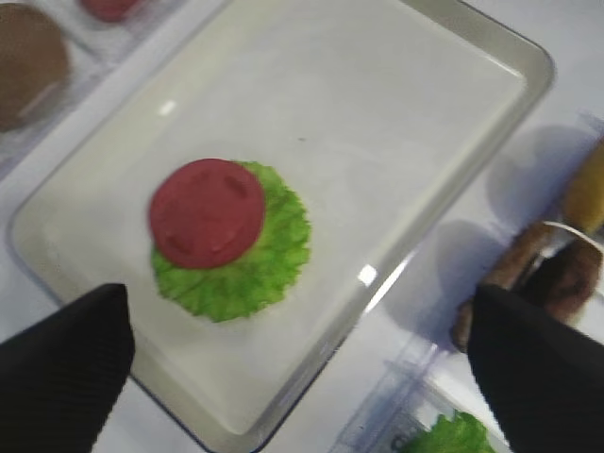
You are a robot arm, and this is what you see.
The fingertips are 22 cm off the table.
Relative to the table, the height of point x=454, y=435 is 5 cm.
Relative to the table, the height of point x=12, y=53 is 6 cm.
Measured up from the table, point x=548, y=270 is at 7 cm.
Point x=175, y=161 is 0 cm above the table.
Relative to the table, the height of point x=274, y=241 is 2 cm.
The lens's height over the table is 34 cm.
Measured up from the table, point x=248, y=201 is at 3 cm.
